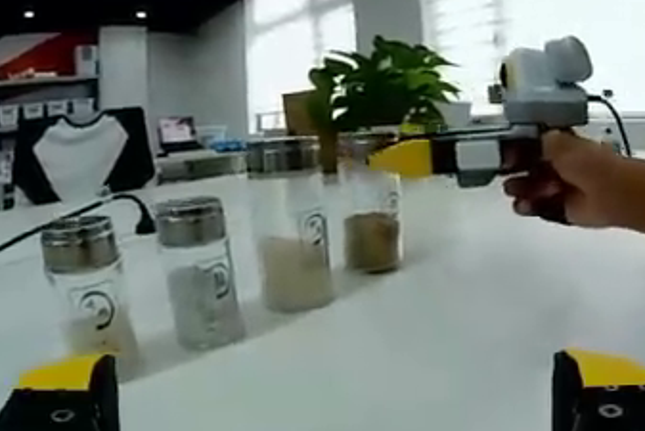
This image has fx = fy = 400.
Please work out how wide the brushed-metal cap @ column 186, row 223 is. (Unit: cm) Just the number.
2.8
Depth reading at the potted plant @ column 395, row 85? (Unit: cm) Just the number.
94.5
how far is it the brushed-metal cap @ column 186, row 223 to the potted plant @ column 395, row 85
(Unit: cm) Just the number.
80.5
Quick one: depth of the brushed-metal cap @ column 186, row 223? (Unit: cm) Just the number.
21.7
